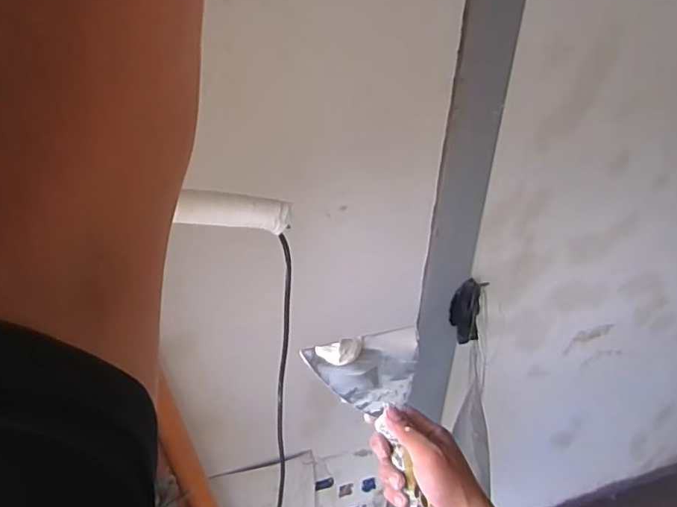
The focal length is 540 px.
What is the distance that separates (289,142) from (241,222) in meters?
1.044

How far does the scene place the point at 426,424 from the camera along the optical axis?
58.4 cm

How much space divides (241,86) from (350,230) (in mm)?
663

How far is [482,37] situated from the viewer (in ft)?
6.576

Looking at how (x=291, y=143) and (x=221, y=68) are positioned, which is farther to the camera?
(x=291, y=143)

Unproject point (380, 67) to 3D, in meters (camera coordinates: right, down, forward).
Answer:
(0.136, -0.624, 1.891)

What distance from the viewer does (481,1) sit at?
1934mm

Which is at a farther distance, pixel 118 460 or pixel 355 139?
pixel 355 139

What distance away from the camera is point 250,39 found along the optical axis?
1.626 metres

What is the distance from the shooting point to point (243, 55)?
5.364 ft

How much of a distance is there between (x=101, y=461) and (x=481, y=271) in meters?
2.449

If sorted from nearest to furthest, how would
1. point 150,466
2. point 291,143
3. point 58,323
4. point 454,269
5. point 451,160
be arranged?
point 58,323 < point 150,466 < point 291,143 < point 451,160 < point 454,269

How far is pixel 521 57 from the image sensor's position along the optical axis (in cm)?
208.5

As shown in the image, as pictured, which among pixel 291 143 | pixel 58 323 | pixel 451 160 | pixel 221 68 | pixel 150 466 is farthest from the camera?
pixel 451 160

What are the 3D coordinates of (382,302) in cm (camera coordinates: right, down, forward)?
(17.6, 20.2, 224.6)

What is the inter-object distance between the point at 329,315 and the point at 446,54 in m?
1.029

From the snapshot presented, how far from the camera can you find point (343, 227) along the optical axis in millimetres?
2033

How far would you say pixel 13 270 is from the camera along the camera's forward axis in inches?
6.92

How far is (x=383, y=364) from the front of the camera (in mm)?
633

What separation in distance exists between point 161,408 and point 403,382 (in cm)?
155.4

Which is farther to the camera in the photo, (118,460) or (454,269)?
(454,269)

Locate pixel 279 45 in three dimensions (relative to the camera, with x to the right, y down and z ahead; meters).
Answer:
(-0.183, -0.633, 1.681)

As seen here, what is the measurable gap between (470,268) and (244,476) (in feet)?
4.441
